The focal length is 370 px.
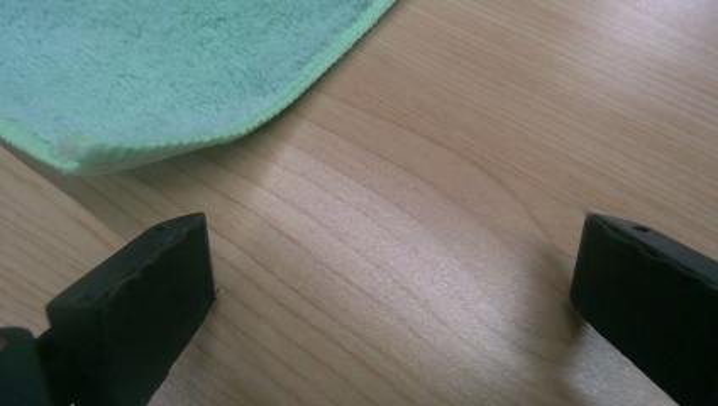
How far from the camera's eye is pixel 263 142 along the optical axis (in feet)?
0.385

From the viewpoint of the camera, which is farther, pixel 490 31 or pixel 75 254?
pixel 490 31

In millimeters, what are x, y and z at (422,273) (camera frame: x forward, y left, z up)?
(101, -18, -19)

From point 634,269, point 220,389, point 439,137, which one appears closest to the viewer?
point 634,269

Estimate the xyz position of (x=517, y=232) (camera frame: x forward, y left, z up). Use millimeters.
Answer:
(105, -45, -9)

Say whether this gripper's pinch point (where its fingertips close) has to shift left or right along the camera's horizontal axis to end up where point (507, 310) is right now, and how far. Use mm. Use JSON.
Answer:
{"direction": "right", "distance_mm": 30}

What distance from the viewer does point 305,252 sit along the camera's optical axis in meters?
0.103

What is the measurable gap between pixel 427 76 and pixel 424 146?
28 millimetres

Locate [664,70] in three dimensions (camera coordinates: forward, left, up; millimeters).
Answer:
(126, -106, 46)

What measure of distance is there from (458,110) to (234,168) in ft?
0.243

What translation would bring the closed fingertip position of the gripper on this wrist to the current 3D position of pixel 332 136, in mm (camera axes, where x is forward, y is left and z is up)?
(6, 17, 28)

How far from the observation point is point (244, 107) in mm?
120

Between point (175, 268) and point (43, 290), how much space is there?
0.062 m

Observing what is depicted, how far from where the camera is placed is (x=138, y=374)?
0.197 ft

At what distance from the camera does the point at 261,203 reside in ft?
0.358

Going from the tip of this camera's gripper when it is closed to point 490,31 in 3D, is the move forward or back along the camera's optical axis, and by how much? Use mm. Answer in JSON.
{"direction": "forward", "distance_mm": 22}

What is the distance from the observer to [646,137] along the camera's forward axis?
116 mm

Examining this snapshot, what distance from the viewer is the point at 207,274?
0.264 feet

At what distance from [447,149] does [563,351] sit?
6.3cm

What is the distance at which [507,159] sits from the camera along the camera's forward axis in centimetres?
11.4

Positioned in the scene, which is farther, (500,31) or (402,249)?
(500,31)

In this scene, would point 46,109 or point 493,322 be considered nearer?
point 493,322

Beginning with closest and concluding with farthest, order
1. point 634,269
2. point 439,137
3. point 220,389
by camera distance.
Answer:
point 634,269, point 220,389, point 439,137

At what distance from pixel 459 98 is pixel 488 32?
0.033 meters

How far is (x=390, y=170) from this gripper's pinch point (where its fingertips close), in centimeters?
1.7

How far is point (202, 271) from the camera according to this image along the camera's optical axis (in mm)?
79
